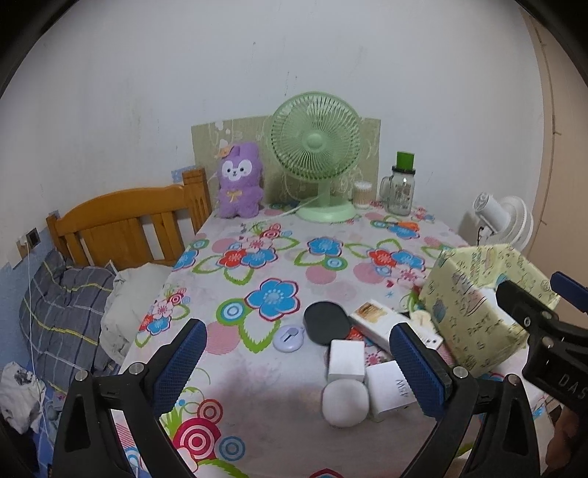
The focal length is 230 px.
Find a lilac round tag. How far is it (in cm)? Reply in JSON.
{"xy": [289, 338], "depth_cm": 26.6}
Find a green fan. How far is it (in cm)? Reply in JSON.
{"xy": [316, 146], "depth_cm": 43.6}
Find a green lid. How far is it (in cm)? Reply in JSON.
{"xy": [405, 161], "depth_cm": 53.4}
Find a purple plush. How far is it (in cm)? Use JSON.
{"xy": [240, 179], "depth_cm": 57.7}
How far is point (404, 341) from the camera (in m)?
0.089
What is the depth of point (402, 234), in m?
0.510
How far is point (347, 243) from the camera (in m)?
0.480
